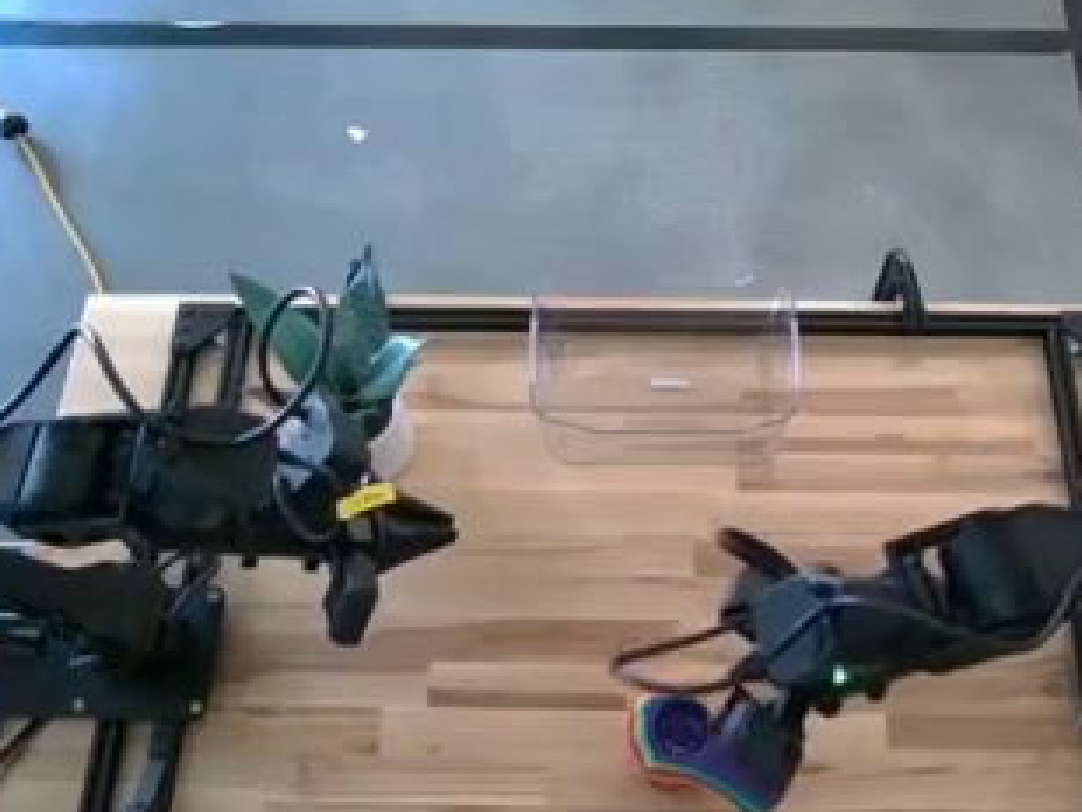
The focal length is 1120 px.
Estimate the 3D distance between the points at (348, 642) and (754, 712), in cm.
26.4
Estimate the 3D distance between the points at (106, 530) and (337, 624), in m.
0.147
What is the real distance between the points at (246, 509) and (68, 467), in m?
0.106
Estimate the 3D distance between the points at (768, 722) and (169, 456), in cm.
39.3
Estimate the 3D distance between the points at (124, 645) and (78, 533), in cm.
26.9
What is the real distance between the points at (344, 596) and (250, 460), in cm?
10.5
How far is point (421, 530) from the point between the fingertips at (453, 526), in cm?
3.5
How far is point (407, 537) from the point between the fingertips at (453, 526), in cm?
4.5
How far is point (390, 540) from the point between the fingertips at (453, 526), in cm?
5.4
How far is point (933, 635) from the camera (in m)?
0.636
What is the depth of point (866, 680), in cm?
70.6
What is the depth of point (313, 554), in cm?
74.9
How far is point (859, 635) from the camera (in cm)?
62.3
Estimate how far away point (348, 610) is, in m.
0.698
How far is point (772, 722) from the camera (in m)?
0.710
